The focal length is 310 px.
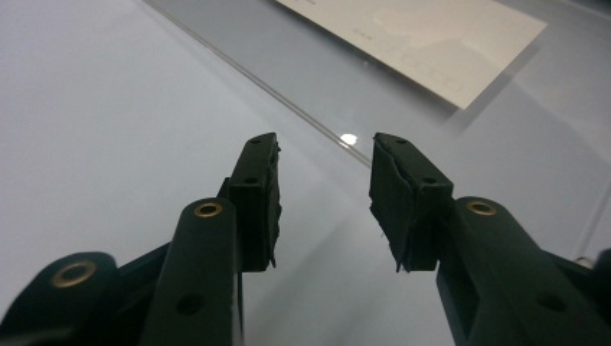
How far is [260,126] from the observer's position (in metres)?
0.171

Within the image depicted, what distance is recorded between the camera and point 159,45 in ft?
0.659

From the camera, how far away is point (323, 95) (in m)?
0.189

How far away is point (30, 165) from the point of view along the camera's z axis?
0.145 m

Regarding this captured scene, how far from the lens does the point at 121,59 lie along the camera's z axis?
0.625 feet

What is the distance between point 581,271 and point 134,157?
169 mm

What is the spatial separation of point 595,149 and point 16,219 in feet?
0.997

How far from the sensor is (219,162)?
0.156 metres

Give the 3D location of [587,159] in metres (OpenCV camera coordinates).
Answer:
(0.165, -0.008, 0.182)

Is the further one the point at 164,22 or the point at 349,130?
the point at 164,22

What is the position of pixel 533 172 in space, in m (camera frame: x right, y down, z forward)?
(0.126, -0.001, 0.172)

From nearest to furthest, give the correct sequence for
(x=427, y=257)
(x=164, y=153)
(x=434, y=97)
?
(x=427, y=257) → (x=164, y=153) → (x=434, y=97)

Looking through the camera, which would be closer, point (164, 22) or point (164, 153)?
point (164, 153)

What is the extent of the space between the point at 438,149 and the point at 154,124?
155 millimetres

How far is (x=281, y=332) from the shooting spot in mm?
116

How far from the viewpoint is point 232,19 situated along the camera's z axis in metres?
0.224

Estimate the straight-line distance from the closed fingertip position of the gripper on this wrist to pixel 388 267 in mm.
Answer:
61

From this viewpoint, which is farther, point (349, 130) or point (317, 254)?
point (349, 130)

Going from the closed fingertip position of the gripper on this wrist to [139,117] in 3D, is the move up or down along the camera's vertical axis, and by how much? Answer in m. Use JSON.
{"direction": "up", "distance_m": 0.025}

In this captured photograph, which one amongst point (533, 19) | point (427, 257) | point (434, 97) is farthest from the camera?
point (533, 19)

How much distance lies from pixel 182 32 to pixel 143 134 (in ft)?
0.297

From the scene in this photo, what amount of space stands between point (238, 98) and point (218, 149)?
38 mm

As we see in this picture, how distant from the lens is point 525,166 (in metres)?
0.174

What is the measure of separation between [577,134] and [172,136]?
0.240 m

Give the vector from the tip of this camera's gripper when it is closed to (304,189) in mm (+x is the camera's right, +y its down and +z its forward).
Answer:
(-5, 13, 44)

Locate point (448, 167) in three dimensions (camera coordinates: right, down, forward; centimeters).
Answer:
(7.7, -0.3, 16.8)

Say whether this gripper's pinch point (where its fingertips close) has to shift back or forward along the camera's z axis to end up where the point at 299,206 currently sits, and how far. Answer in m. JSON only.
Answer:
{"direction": "forward", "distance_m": 0.039}
